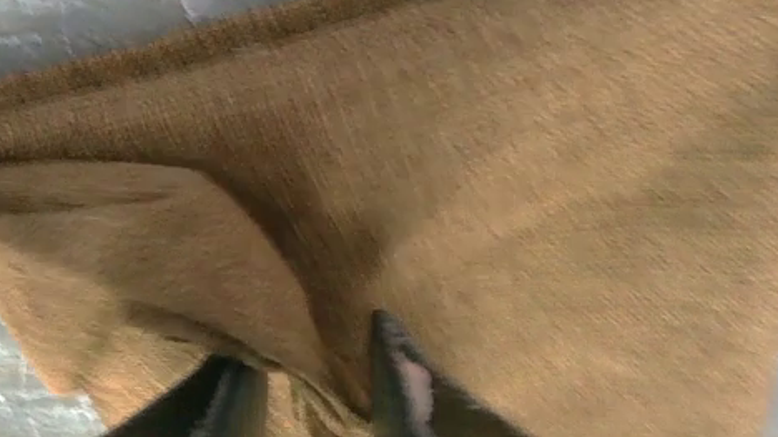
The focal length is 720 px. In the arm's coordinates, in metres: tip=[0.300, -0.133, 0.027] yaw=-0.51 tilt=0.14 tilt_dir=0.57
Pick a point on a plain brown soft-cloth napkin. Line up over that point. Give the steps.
Plain brown soft-cloth napkin: at (487, 143)
Going straight down, the gripper lands at: (314, 306)
Error right in the picture ~ 0.033 m
Error up in the picture ~ 0.036 m
Picture right, in the arm's axes = (cos(yaw), sin(yaw)) = (cos(-0.51), sin(-0.51)) = (0.873, -0.488)
Picture up, in the arm's axes = (-sin(yaw), cos(yaw)) = (0.488, 0.873)
Move = error right * picture right + error up * picture up = 0.033 * (0.873, -0.488) + 0.036 * (0.488, 0.873) = (0.046, 0.015) m
Goal = tip + move = (0.300, -0.133) + (0.046, 0.015) = (0.346, -0.118) m
Length of the move = sqrt(0.046**2 + 0.015**2) = 0.048 m
Lined up before moving (within 0.02 m)? 0.048 >= 0.02, so no
